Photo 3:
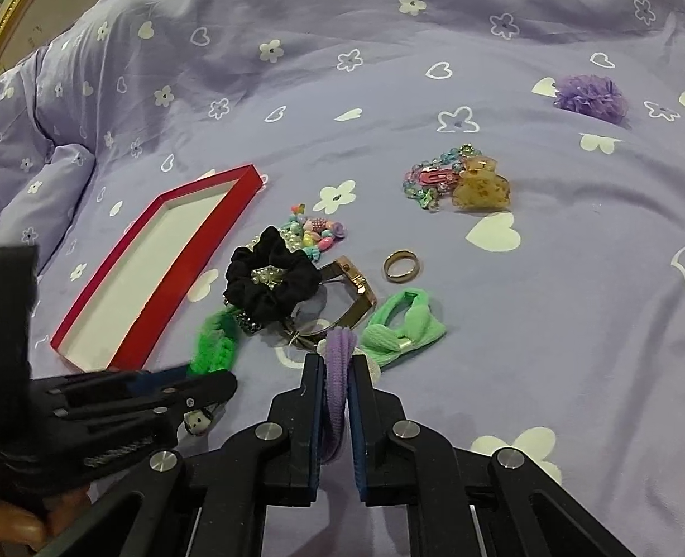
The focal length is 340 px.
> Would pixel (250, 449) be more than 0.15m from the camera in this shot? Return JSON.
{"estimate": false}
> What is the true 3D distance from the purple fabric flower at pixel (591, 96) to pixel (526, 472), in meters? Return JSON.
{"estimate_m": 0.340}
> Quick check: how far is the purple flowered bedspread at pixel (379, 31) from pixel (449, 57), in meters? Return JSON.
{"estimate_m": 0.128}
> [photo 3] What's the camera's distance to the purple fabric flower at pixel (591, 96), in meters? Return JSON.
{"estimate_m": 0.231}
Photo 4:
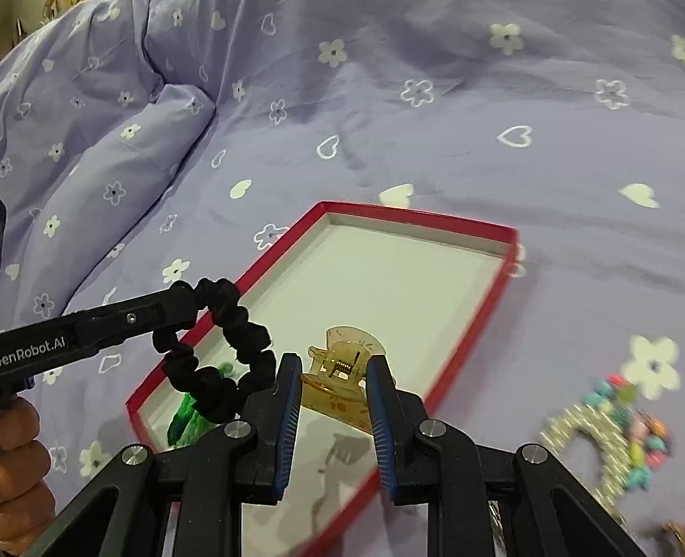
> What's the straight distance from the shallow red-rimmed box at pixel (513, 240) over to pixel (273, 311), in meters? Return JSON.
{"estimate_m": 0.210}
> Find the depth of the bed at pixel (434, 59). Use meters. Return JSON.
{"estimate_m": 0.358}
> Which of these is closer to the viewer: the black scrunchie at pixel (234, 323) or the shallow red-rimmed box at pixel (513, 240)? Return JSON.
{"estimate": "black scrunchie"}
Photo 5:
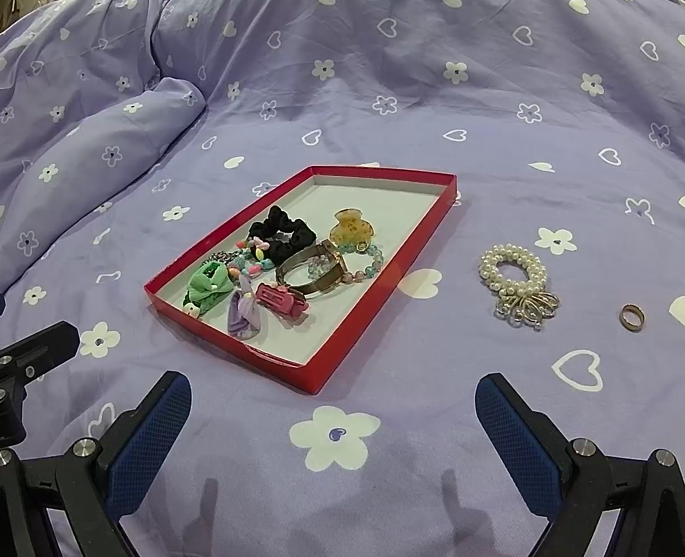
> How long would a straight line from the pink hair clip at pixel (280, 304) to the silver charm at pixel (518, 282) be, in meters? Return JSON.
{"estimate_m": 0.184}
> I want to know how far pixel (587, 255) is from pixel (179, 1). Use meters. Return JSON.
{"estimate_m": 1.035}
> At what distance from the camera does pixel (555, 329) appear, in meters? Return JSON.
{"estimate_m": 0.208}
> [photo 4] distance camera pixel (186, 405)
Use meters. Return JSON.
{"estimate_m": 0.241}
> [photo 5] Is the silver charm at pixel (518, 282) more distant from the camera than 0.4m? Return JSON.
{"estimate": false}
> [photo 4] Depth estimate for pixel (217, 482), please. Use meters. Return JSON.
{"estimate_m": 0.059}
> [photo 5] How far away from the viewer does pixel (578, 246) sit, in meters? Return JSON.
{"estimate_m": 0.268}
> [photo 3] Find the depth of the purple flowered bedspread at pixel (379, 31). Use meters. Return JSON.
{"estimate_m": 0.435}
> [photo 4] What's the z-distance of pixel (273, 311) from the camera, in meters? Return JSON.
{"estimate_m": 0.306}
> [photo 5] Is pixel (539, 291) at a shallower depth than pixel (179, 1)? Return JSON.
{"estimate": true}
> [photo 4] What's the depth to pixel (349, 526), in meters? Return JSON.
{"estimate_m": 0.150}
